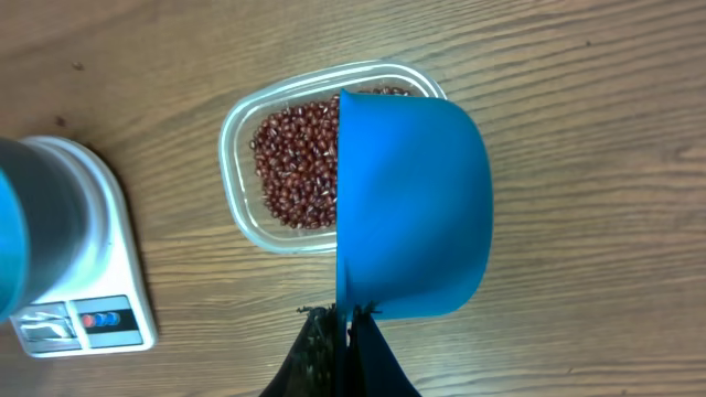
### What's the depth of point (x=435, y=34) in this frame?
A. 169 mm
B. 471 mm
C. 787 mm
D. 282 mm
D

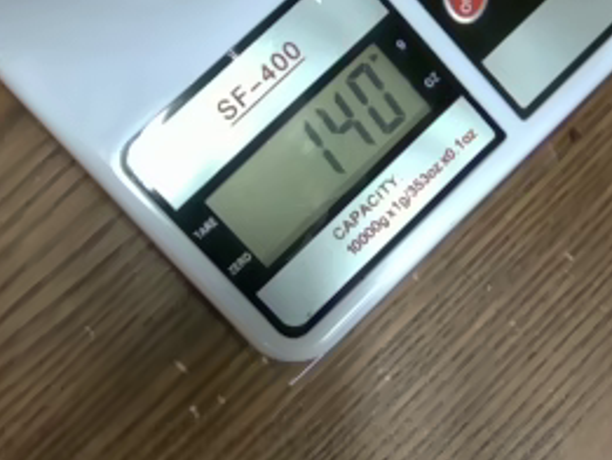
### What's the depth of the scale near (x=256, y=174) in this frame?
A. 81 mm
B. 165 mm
B

